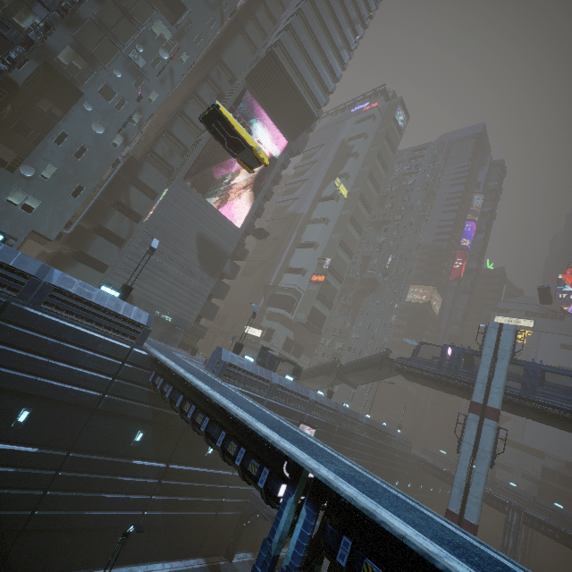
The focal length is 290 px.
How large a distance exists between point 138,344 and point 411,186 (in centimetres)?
7798

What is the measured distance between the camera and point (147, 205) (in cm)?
2988

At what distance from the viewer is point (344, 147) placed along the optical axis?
220 feet

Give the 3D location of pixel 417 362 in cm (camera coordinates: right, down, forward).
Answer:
(1472, 853, 3194)

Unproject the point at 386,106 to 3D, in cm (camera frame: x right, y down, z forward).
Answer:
(2452, -4370, 6975)

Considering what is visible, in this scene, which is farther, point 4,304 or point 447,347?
point 447,347

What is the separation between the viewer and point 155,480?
60.3 ft

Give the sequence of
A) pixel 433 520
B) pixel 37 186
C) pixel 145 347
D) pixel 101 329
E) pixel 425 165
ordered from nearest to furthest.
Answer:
pixel 433 520 < pixel 101 329 < pixel 145 347 < pixel 37 186 < pixel 425 165

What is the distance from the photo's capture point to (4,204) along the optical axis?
21.7 m

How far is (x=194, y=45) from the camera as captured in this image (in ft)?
99.8

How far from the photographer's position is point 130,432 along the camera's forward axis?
56.6 ft

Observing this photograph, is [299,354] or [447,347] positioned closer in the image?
[447,347]

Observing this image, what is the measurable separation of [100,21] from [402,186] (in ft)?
229

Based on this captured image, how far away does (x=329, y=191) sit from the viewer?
6169 centimetres

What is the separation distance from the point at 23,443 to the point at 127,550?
32.1ft

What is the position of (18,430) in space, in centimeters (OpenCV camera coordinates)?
(-1293, 697, 1381)

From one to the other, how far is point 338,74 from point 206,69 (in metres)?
17.8

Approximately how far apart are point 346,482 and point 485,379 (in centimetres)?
2478

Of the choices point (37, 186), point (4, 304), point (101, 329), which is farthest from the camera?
point (37, 186)

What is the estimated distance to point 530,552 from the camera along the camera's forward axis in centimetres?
5525

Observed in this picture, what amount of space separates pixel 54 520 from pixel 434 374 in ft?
105

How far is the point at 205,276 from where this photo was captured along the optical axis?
31.6 meters

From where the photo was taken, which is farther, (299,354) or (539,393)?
(299,354)
